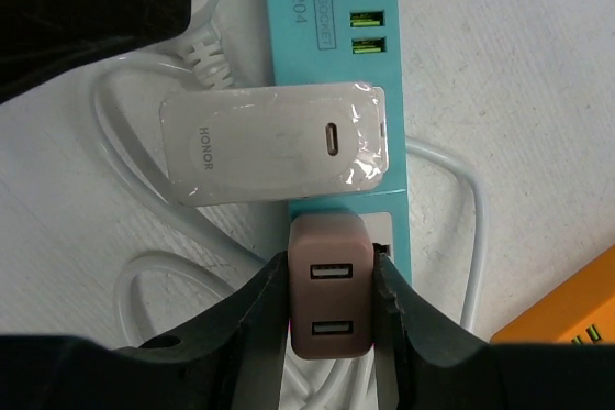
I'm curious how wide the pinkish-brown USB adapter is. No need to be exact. About 2 cm
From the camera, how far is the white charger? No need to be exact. About 11 cm
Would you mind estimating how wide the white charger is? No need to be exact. About 3 cm
